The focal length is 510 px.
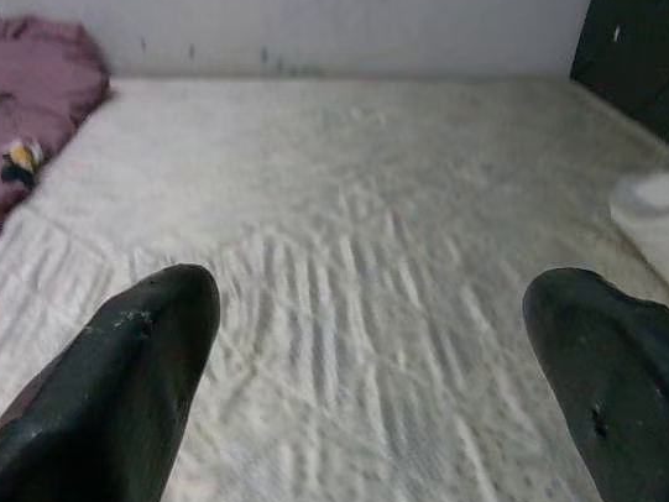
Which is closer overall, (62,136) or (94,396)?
(94,396)

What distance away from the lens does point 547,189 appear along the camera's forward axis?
0.883 metres

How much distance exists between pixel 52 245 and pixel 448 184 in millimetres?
630

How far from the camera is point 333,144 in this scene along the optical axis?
1000mm

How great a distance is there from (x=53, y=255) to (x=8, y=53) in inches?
26.90

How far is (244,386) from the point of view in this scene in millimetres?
514

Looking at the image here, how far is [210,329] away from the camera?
0.102 metres

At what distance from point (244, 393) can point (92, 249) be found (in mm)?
343

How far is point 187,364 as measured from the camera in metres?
0.087

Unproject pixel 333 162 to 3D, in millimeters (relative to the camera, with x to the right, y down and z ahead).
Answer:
(-3, -163, 930)

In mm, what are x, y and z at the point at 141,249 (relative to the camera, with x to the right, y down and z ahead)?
(-268, -2, 699)

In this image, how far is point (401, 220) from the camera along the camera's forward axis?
78.3cm

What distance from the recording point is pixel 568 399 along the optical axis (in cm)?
8.7

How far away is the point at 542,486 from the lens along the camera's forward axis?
0.432 metres

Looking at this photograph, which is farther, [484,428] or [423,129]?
[423,129]

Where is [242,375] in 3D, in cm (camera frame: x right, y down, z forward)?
(-9.6, 13.1, 52.6)

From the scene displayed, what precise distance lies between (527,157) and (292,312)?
62.7 cm

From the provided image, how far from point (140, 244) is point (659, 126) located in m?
1.051

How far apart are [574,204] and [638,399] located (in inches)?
33.99

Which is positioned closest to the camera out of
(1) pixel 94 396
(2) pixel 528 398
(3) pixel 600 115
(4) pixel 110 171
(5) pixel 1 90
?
(1) pixel 94 396

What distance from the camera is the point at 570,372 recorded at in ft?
0.279

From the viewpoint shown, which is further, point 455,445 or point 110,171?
point 110,171

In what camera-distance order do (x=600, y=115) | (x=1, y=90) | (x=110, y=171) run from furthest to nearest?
1. (x=600, y=115)
2. (x=1, y=90)
3. (x=110, y=171)
